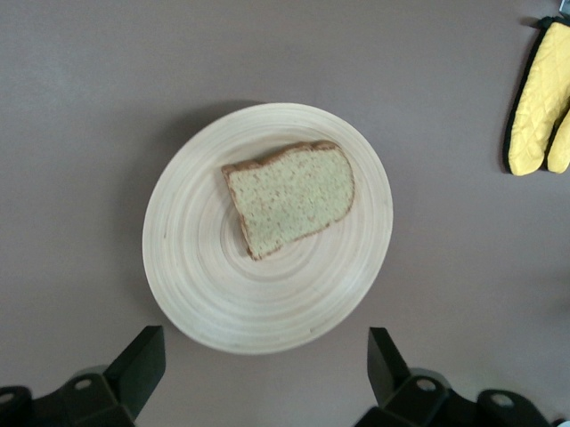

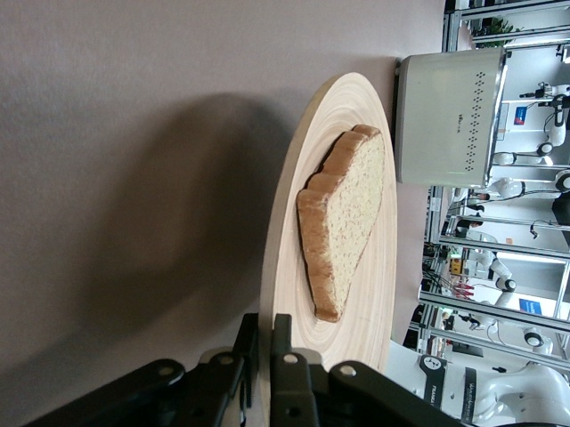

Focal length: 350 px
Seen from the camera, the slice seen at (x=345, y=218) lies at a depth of 23.6 centimeters.
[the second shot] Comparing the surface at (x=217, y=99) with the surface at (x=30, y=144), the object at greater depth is the surface at (x=217, y=99).
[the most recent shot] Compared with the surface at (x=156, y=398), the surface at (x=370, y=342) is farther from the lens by 23.3 centimeters.
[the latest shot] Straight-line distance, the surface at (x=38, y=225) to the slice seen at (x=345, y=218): 17.2 centimeters.
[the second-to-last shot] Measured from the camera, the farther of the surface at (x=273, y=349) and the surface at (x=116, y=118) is the surface at (x=273, y=349).
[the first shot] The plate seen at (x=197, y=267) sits 39.0 centimeters from the camera.
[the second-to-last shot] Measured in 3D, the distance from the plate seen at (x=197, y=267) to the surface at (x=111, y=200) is 11.4 centimeters.
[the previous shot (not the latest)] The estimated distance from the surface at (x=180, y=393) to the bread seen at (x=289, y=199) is 29.9 centimeters.
